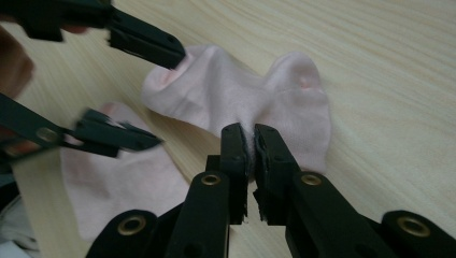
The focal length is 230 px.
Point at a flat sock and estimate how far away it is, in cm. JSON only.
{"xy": [133, 182], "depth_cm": 18.4}
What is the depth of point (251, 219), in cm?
15.3
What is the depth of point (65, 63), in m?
0.271
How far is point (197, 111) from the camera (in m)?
0.143
